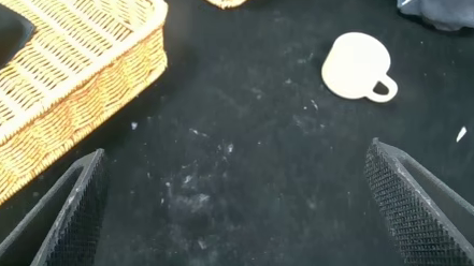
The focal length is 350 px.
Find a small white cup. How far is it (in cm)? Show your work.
Position in the image: (357, 65)
Opposite edges: (359, 32), (359, 98)
Apparent span = 98 - 32 = 66 px
Actual span ≈ 6.4 cm
Distance = focal length · actual span / apparent span = 350 · 6.4 / 66 = 33.9 cm
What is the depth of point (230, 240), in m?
0.28
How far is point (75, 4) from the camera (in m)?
0.37
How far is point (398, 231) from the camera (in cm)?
10.1
